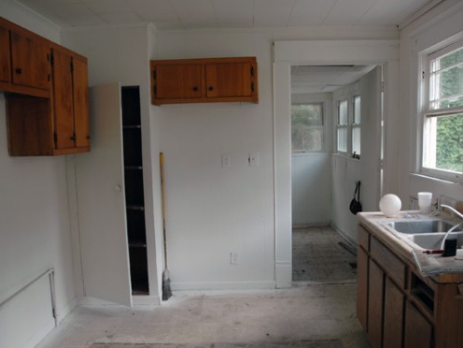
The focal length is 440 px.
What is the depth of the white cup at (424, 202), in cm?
299.2
